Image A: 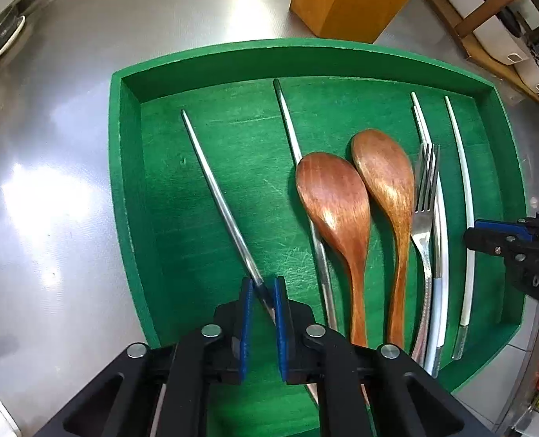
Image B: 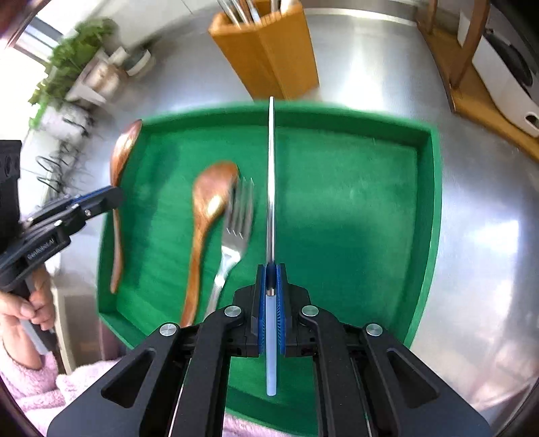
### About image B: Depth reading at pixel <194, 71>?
About 25.5 cm from the camera.

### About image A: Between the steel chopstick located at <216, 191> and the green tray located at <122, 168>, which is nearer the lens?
The green tray, by the look of it.

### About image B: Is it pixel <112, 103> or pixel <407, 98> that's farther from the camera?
pixel <112, 103>

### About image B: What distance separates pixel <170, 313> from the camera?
18.1 cm.

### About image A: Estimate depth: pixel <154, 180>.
Roughly 12.2 cm from the viewpoint.

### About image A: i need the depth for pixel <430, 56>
About 17.2 cm.

